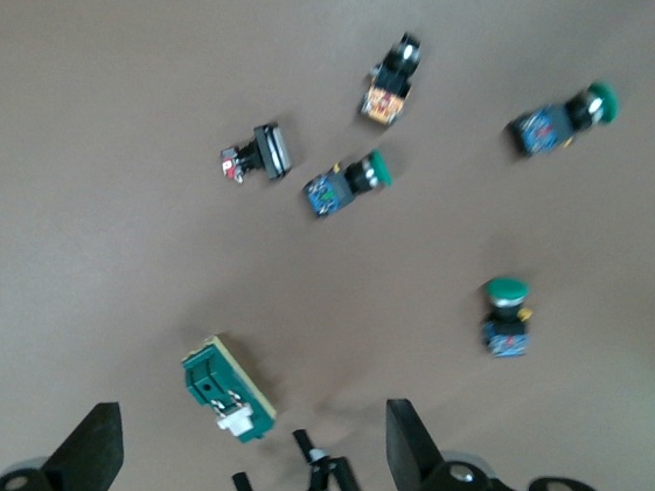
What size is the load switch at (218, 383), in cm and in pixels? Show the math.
True size ≈ 12.2 cm
Opposite edges: (194, 352), (261, 437)
Apparent size = √((261 − 194)² + (437 − 352)²) = 108 px
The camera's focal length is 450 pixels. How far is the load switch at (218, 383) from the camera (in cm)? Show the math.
Depth = focal length × true size ÷ apparent size = 450 × 12.2 ÷ 108 = 50.8 cm
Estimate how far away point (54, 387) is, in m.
0.54
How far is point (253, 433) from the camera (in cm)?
50.0
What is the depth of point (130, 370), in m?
0.53
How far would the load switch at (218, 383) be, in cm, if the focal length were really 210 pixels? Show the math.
Depth = focal length × true size ÷ apparent size = 210 × 12.2 ÷ 108 = 23.7 cm
